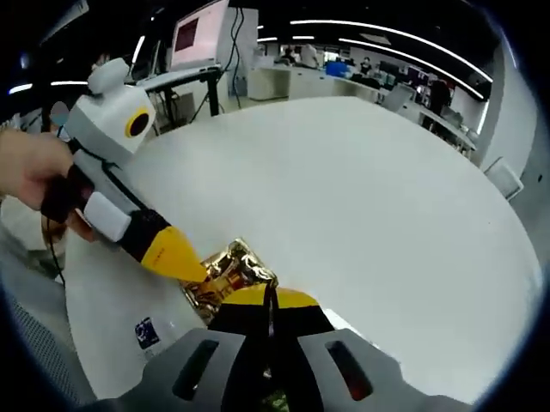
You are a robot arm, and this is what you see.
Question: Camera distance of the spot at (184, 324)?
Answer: 0.105 m

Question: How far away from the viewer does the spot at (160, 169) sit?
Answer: 0.244 m

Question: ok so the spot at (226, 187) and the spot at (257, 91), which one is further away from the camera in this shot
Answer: the spot at (257, 91)

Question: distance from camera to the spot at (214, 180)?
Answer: 0.224 m

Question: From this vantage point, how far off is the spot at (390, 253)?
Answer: 0.152 m

